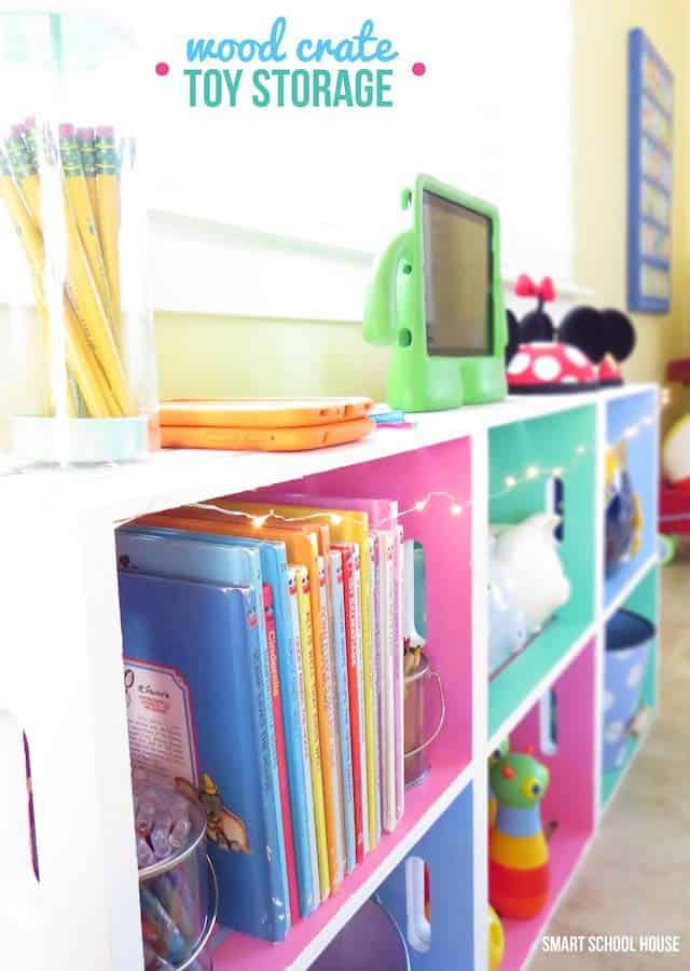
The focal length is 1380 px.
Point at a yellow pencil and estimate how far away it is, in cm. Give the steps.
Pixel: (86, 281)
Edges: (60, 125), (121, 412)
Apparent size = √((121 - 60)² + (412 - 125)²) = 293 px
True size ≈ 19.4 cm
Distance = focal length · true size / apparent size = 1380 · 19.4 / 293 = 91.4 cm
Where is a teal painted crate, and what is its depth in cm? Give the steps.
Pixel: (573, 548)
Edges: (492, 733), (553, 415)
Apparent size = √((553 - 492)² + (733 - 415)²) = 324 px
True size ≈ 35.4 cm
Distance = focal length · true size / apparent size = 1380 · 35.4 / 324 = 150.8 cm
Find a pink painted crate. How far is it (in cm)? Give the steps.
Pixel: (438, 564)
Edges: (405, 454), (467, 762)
Apparent size = √((467 - 405)² + (762 - 454)²) = 314 px
True size ≈ 26.0 cm
Distance = focal length · true size / apparent size = 1380 · 26.0 / 314 = 114.3 cm
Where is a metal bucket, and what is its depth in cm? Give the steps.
Pixel: (623, 682)
Edges: (610, 770), (632, 613)
Apparent size = √((632 - 610)² + (770 - 613)²) = 159 px
True size ≈ 19.2 cm
Distance = focal length · true size / apparent size = 1380 · 19.2 / 159 = 166.6 cm
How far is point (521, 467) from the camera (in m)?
1.553
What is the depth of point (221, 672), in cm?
90.5
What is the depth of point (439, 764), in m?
1.138
